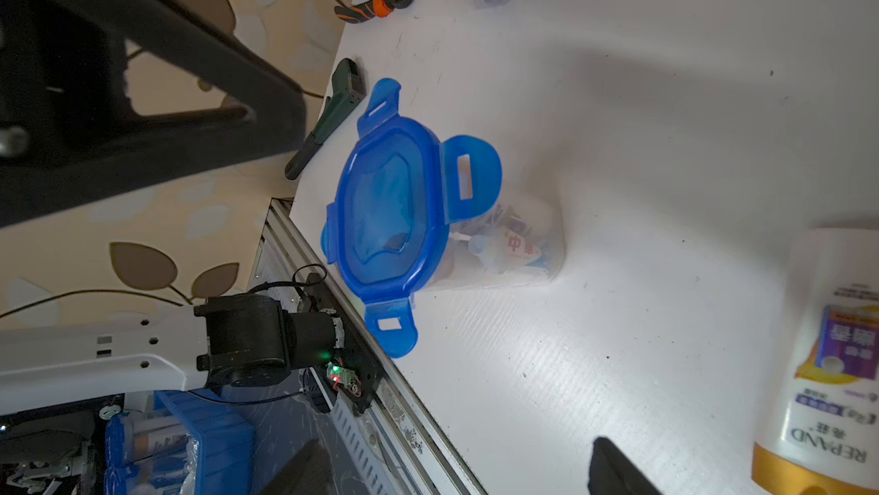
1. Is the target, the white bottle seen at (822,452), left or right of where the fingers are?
right
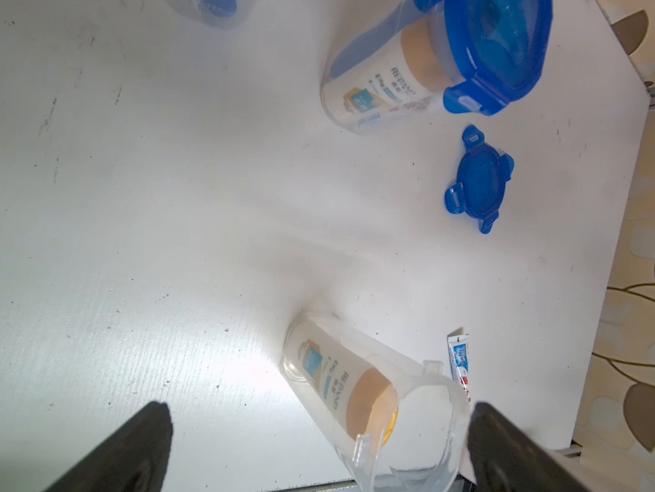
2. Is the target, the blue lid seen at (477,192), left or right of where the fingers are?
right
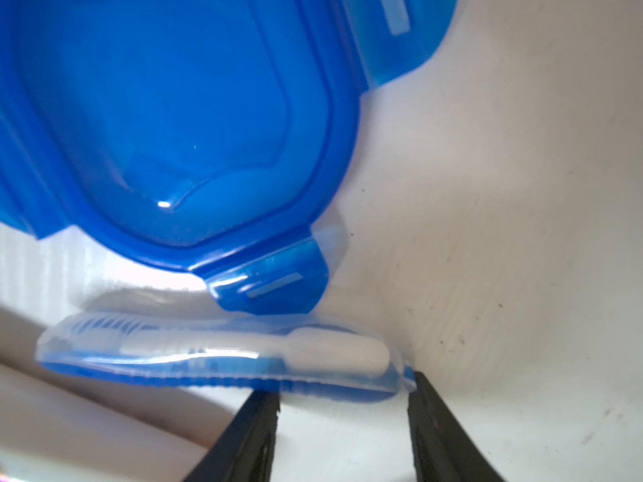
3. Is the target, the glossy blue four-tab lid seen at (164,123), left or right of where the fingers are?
left
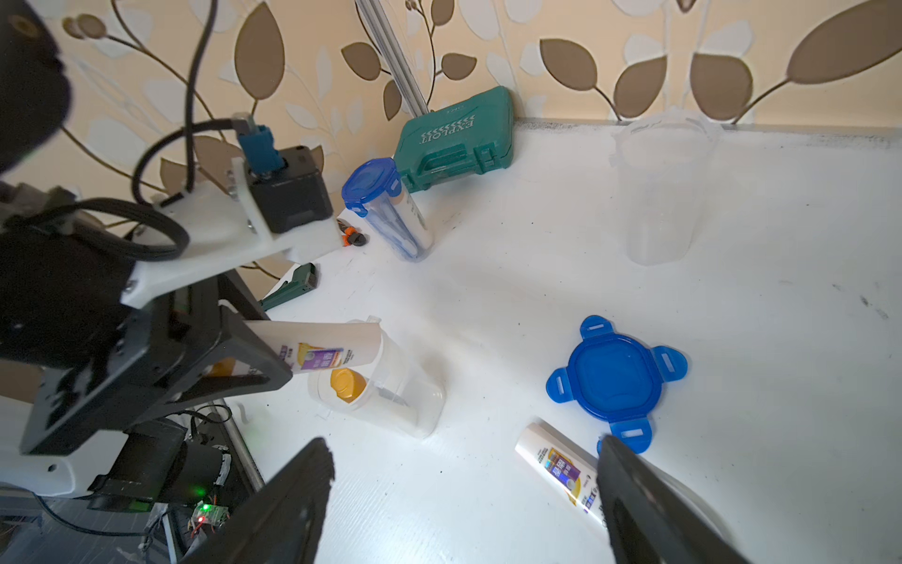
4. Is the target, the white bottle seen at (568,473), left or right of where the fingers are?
right
